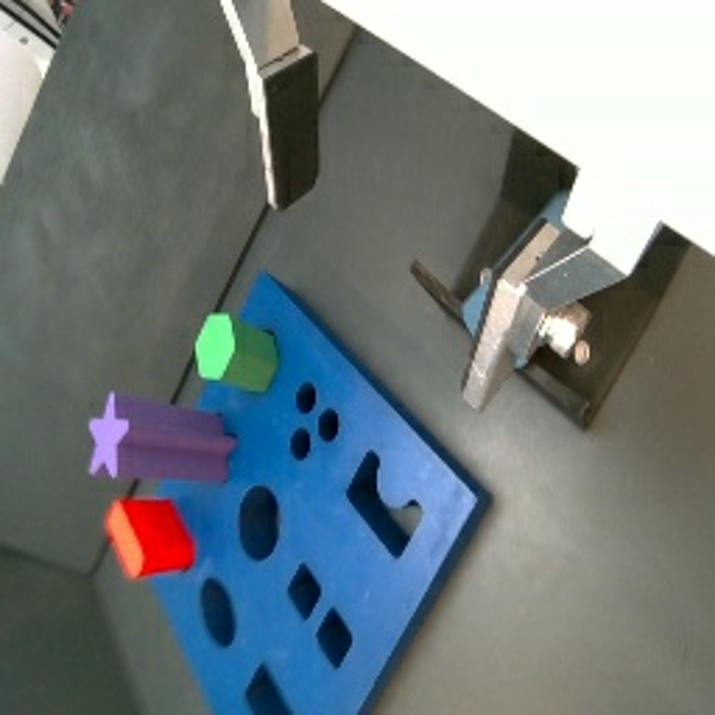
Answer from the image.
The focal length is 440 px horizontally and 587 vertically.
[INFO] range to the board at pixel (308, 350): 343 mm
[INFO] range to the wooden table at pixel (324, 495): No wooden table in view
